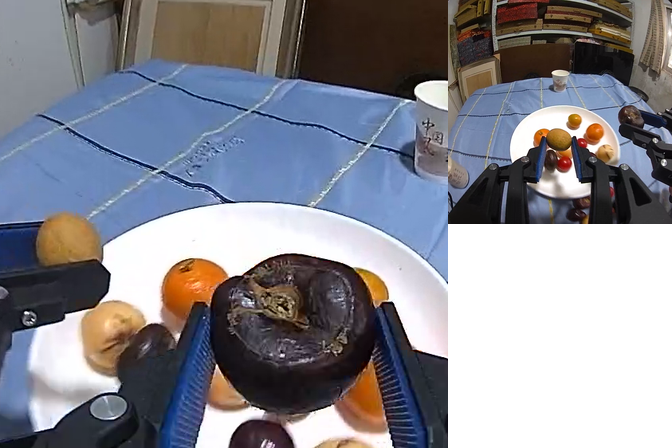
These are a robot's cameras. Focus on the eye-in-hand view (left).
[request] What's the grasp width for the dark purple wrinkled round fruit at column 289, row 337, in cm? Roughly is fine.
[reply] 4 centimeters
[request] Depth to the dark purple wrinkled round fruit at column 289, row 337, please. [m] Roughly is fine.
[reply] 0.11 meters
